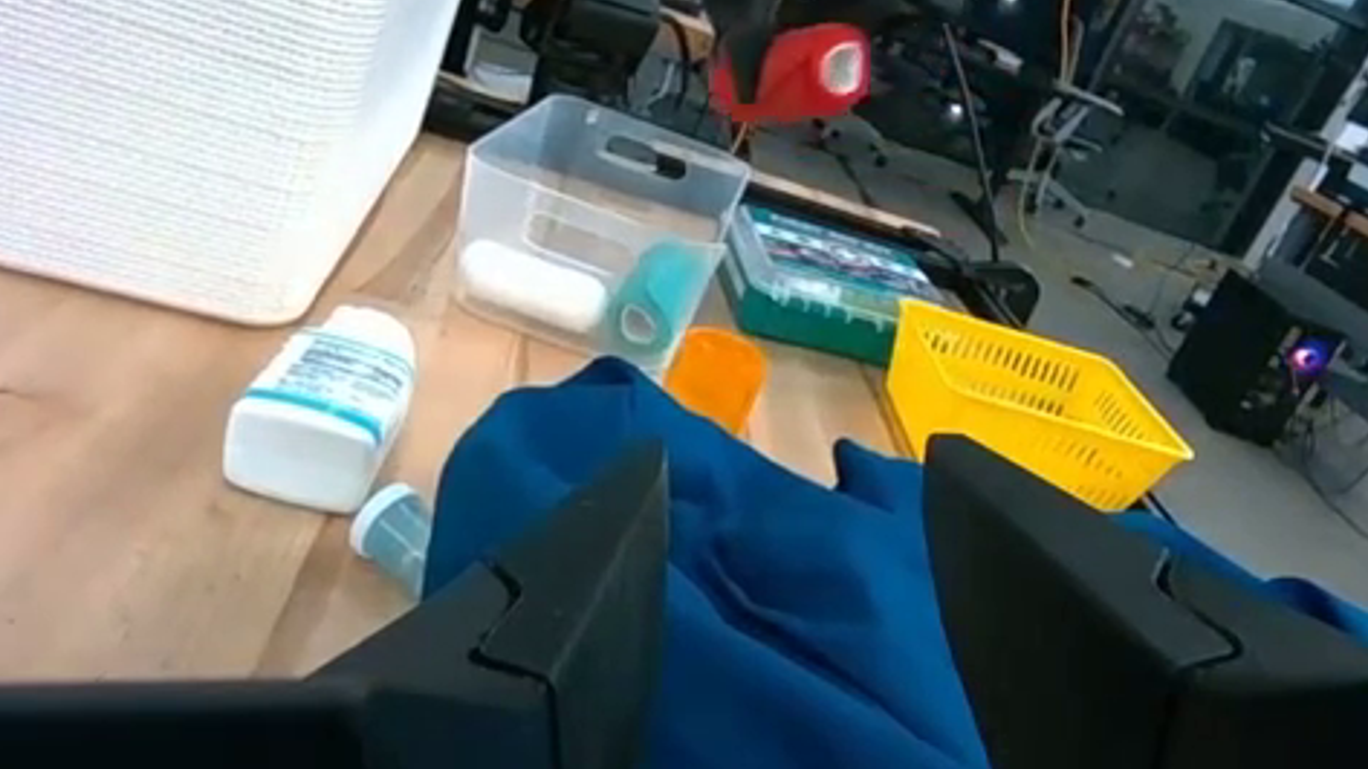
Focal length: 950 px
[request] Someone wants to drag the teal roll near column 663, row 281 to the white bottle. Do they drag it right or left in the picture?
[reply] Left
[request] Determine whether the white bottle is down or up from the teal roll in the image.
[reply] Down
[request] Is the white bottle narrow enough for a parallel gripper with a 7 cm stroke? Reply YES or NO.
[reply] YES
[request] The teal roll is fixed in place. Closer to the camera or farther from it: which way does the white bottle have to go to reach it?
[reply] Farther
